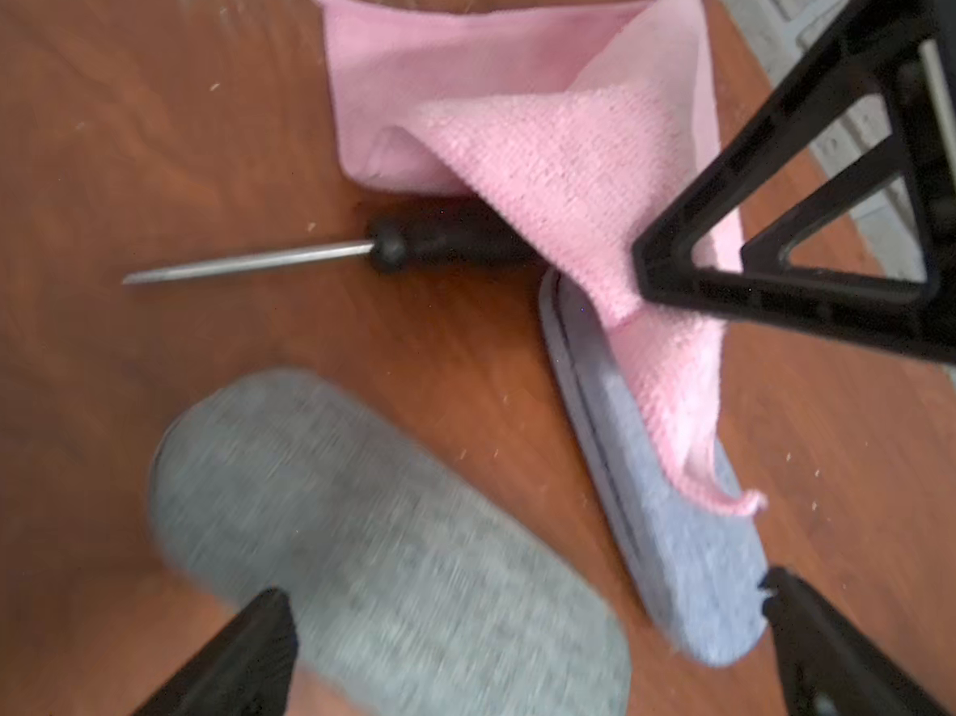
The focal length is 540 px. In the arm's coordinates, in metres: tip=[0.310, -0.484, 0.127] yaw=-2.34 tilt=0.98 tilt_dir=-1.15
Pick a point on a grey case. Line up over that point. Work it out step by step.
Grey case: pixel (378, 549)
Where the gripper would land: (412, 568)
Offset right in the image ≈ -0.009 m
Offset up in the image ≈ 0.005 m
Image right, in the arm's axes = (cos(yaw), sin(yaw)) = (cos(-2.34), sin(-2.34)) = (-0.696, -0.718)
Image up, in the arm's axes = (-sin(yaw), cos(yaw)) = (0.718, -0.696)
Move = offset right · image right + offset up · image up = -0.009 · (-0.696, -0.718) + 0.005 · (0.718, -0.696) = (0.010, 0.003) m
Goal = tip + move = (0.310, -0.484) + (0.010, 0.003) = (0.320, -0.481) m
Distance to move = √(0.010² + 0.003²) = 0.010 m
Already lined up (within 0.02 m)? 0.010 < 0.02, so yes
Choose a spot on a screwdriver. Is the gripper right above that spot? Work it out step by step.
Screwdriver: pixel (277, 259)
Where the gripper would land: (412, 568)
Offset right in the image ≈ -0.049 m
Offset up in the image ≈ 0.091 m
Image right, in the arm's axes = (cos(yaw), sin(yaw)) = (cos(-2.34), sin(-2.34)) = (-0.696, -0.718)
Image up, in the arm's axes = (-sin(yaw), cos(yaw)) = (0.718, -0.696)
Move = offset right · image right + offset up · image up = -0.049 · (-0.696, -0.718) + 0.091 · (0.718, -0.696) = (0.099, -0.028) m
Goal = tip + move = (0.310, -0.484) + (0.099, -0.028) = (0.409, -0.512) m
Distance to move = √(0.099² + (-0.028)²) = 0.103 m
Lined up (within 0.02 m)? 0.103 ≥ 0.02, so no
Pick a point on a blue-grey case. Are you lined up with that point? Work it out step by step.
Blue-grey case: pixel (665, 533)
Where the gripper would land: (412, 568)
Offset right in the image ≈ 0.102 m
Offset up in the image ≈ 0.008 m
Image right, in the arm's axes = (cos(yaw), sin(yaw)) = (cos(-2.34), sin(-2.34)) = (-0.696, -0.718)
Image up, in the arm's axes = (-sin(yaw), cos(yaw)) = (0.718, -0.696)
Move = offset right · image right + offset up · image up = 0.102 · (-0.696, -0.718) + 0.008 · (0.718, -0.696) = (-0.065, -0.079) m
Goal = tip + move = (0.310, -0.484) + (-0.065, -0.079) = (0.245, -0.563) m
Distance to move = √((-0.065)² + (-0.079)²) = 0.102 m
Lined up (within 0.02 m)? 0.102 ≥ 0.02, so no
